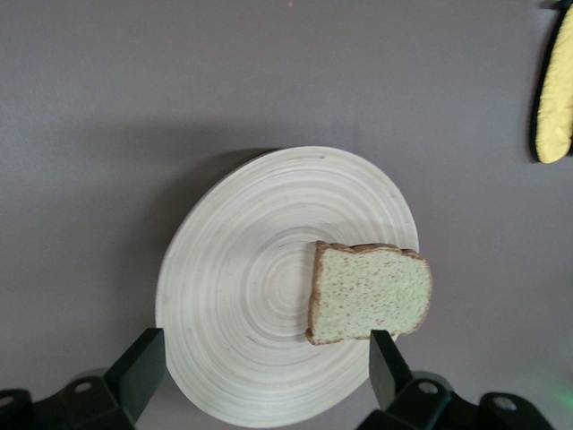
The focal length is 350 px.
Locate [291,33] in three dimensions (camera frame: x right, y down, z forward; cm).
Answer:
(0.2, -18.4, 34.3)

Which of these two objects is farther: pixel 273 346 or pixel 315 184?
pixel 273 346

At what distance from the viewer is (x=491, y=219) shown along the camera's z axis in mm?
540

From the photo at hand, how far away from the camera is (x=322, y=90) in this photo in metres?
0.371

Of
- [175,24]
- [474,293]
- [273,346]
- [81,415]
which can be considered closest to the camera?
[81,415]

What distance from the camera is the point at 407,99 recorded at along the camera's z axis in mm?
422

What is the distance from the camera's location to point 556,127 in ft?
1.771

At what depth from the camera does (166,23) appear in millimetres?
294

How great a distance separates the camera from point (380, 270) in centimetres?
39.8

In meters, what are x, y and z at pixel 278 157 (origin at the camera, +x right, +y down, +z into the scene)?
(-0.009, -0.056, 0.317)

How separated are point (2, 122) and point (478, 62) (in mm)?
529

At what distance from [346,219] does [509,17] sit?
1.209ft

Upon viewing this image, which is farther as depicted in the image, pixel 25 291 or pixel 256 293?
pixel 256 293

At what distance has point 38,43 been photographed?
0.260 m

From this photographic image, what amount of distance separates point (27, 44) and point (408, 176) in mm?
406

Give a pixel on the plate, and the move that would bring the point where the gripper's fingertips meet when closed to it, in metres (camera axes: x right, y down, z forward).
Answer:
(243, 296), offset (-0.037, 0.018, 0.194)

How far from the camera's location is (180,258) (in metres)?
0.295

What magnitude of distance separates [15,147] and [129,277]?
0.139 metres
